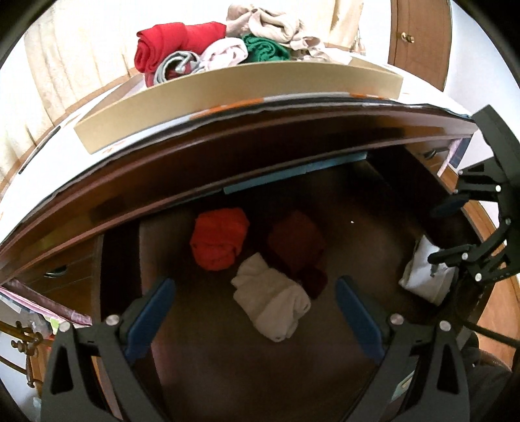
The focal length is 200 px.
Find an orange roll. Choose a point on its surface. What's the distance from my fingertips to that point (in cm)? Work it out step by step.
Where the fingertips would meet: at (254, 273), depth ~ 13.1 cm
Orange roll: at (219, 239), depth ~ 20.4 cm
Forward = object depth - fingertip depth = 20.4 - 13.1 = 7.3 cm
Right of the fingertips ~ -3.6 cm
Down from the fingertips ~ -1.7 cm
Distance = sqrt(forward**2 + right**2 + down**2) = sqrt(7.3**2 + (-3.6)**2 + (-1.7)**2) = 8.3 cm
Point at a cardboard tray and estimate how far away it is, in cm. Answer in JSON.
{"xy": [227, 94], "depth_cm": 11.5}
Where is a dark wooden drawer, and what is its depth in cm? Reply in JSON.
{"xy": [208, 367], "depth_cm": 15.3}
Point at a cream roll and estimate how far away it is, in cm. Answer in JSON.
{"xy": [273, 305], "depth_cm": 15.9}
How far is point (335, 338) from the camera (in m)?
0.163
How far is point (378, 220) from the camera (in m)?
0.238
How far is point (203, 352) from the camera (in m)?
0.163
